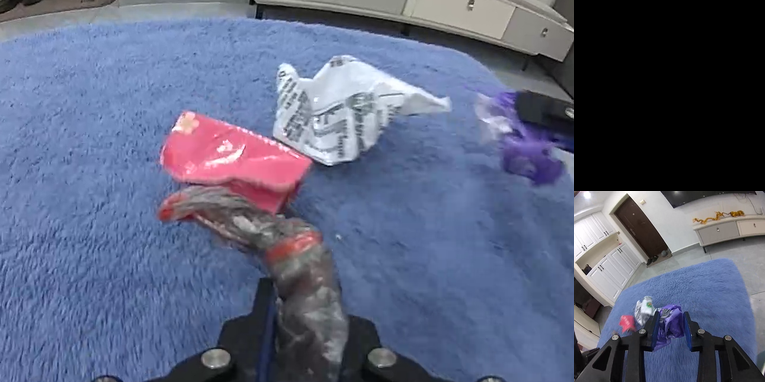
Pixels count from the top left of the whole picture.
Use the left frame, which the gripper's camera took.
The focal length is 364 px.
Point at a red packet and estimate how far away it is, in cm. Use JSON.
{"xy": [234, 162], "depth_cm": 15.4}
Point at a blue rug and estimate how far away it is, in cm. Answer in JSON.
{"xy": [9, 239], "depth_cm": 14.7}
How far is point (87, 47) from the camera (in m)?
0.271
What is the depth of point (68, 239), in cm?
15.7
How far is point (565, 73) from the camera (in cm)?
167.7
